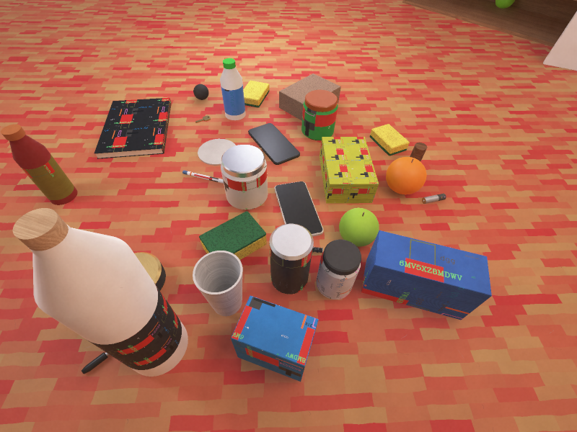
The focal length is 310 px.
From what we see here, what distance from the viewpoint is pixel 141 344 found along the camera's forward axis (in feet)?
1.181

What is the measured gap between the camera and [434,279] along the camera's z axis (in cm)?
45.4

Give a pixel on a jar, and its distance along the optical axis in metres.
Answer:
(338, 268), 0.456 metres

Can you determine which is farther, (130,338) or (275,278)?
(275,278)

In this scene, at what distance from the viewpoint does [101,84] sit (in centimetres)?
94.7

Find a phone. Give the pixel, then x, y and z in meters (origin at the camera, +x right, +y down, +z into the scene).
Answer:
(274, 143), at (-0.035, -0.182, 0.778)

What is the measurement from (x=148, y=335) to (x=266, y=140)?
1.799 ft

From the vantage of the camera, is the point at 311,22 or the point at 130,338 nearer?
the point at 130,338

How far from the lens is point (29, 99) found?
2.915 ft

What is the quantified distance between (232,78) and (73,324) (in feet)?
2.142

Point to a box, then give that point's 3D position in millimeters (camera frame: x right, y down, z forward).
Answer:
(347, 170), at (123, -96, 648)

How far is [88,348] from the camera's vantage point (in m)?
0.473

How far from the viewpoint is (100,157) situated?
2.422ft

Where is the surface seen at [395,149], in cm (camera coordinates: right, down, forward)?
(26.2, -16.3, 76.0)

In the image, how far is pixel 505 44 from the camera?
1.204 m

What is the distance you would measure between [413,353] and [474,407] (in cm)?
10.0

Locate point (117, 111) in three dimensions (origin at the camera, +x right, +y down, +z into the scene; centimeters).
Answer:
(-45.8, -27.9, 83.1)

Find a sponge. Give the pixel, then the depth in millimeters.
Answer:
(235, 236), 564 millimeters

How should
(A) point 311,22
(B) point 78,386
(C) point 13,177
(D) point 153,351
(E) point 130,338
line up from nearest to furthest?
(E) point 130,338
(D) point 153,351
(B) point 78,386
(C) point 13,177
(A) point 311,22

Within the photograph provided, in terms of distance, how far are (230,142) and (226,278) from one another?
0.400 m

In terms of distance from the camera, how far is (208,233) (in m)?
0.566
